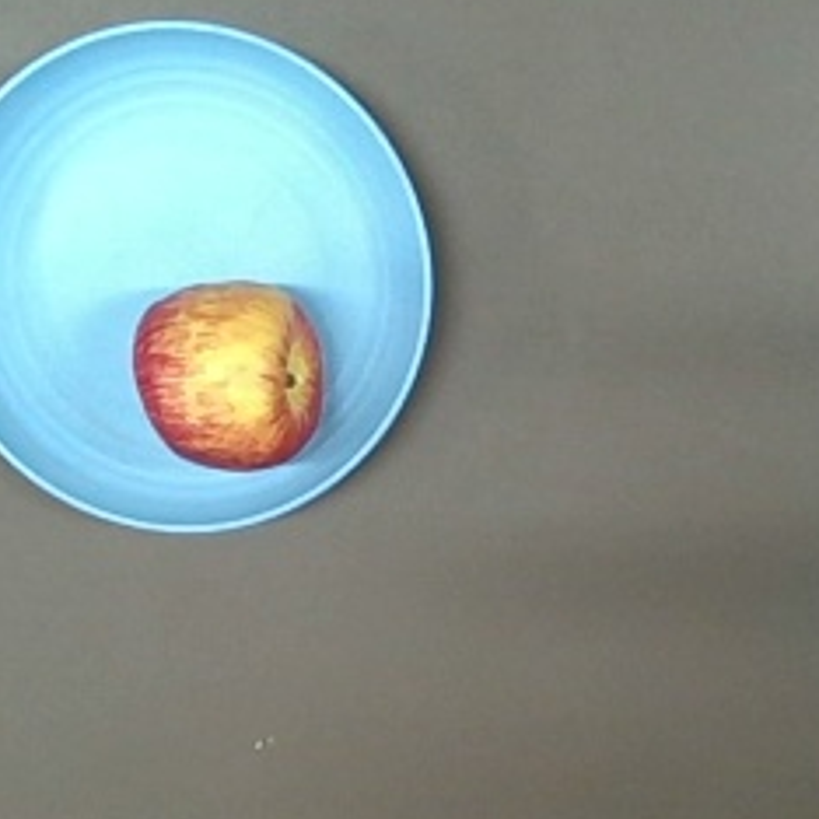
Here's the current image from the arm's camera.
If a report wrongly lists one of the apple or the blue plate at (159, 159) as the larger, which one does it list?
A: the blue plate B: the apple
B
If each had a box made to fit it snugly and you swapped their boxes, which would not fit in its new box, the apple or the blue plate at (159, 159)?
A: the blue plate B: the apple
A
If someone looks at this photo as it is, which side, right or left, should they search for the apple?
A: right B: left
B
